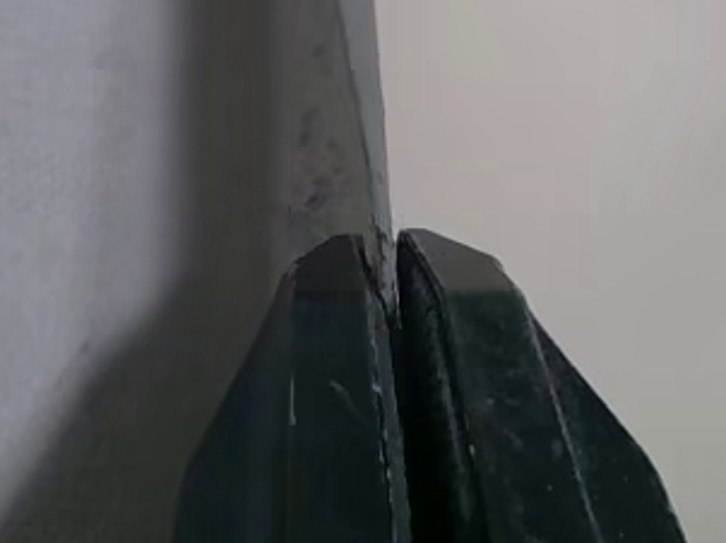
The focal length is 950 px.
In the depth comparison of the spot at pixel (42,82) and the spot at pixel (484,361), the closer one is the spot at pixel (484,361).
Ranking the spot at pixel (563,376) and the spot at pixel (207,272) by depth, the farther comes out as the spot at pixel (207,272).
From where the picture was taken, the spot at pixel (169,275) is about 10.5 cm away.
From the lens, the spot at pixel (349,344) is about 7.2 cm away.
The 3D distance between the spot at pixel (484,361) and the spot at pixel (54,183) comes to 5.9 cm.
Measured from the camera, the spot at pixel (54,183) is 10.6 cm away.
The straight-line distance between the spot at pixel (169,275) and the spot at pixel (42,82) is 3.0 cm.
